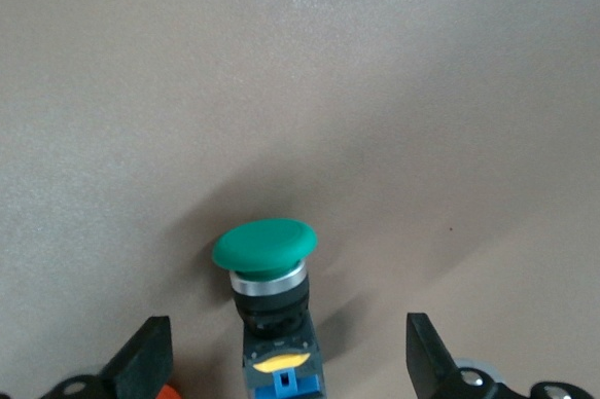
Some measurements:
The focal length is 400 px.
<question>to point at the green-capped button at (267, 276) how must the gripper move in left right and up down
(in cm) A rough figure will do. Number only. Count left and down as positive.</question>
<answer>1, -3</answer>
